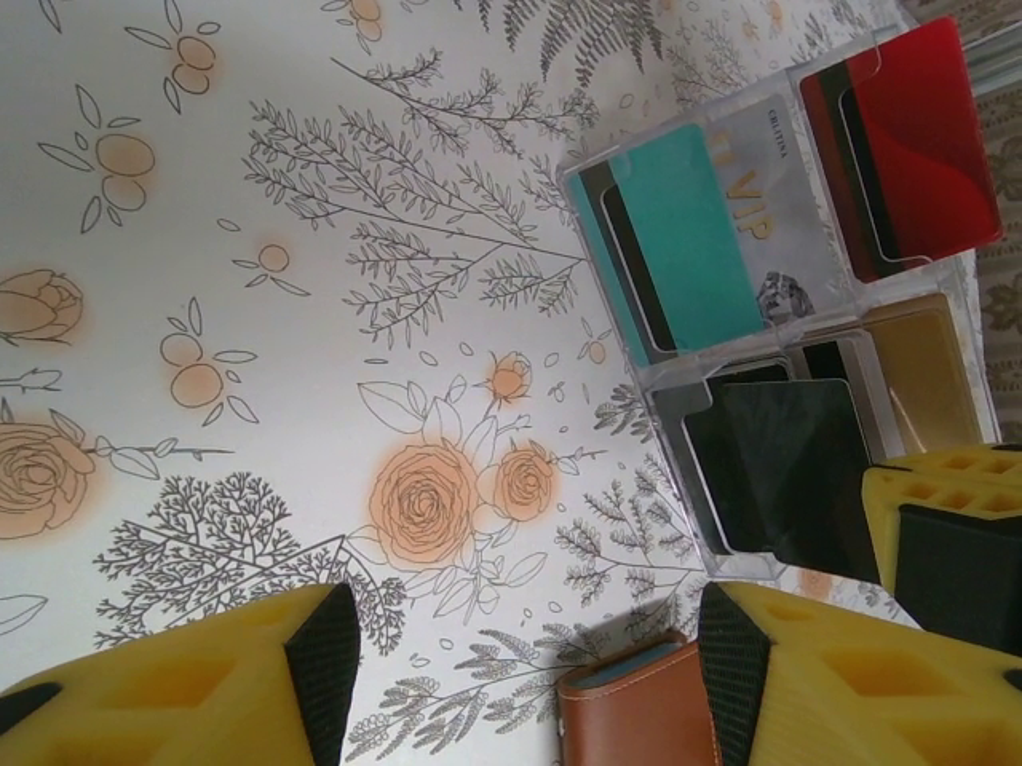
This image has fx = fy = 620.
Which of the wallet at (633, 709) or the grey credit card at (754, 147) leaves more empty space between itself and the bottom of the image?
A: the grey credit card
B: the wallet
A

When pixel columns are numbered from the right, which object has the smaller column index, the wallet at (633, 709) or the flower-printed table covering at (310, 347)?
A: the wallet
B: the flower-printed table covering
A

Which way should the camera pan to bring the grey credit card at (754, 147) to the middle of the frame: right or left?
A: right
B: left
A

For a person facing the camera, which one is on their left, the flower-printed table covering at (310, 347) or the grey credit card at (754, 147)?
A: the flower-printed table covering
B: the grey credit card
B

